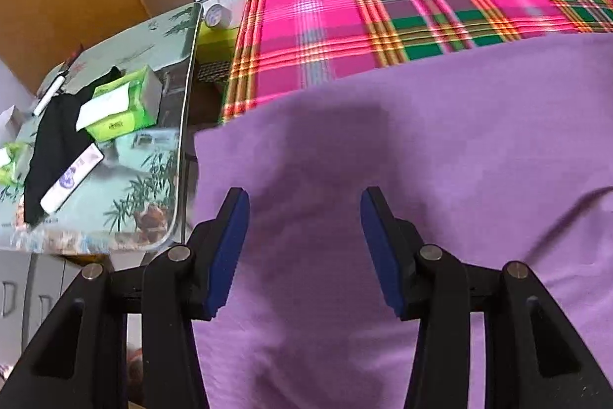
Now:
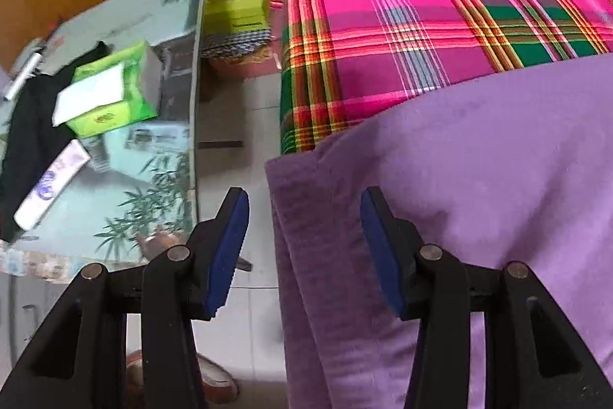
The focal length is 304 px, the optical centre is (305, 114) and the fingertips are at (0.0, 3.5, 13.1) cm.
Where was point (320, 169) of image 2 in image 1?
[234, 153]
